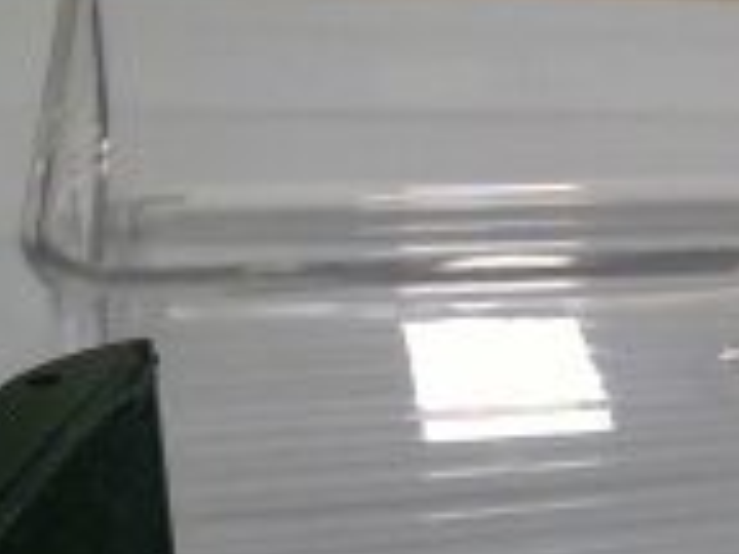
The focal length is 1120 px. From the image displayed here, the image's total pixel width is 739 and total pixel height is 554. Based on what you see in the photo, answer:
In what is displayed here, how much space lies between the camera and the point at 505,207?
11.60 inches

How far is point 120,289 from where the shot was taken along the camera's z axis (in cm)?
9.3

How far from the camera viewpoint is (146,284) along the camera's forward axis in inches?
3.70

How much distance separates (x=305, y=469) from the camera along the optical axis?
20.8 cm

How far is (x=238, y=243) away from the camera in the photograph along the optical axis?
0.278 m

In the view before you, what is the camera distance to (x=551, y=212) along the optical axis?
0.295 m
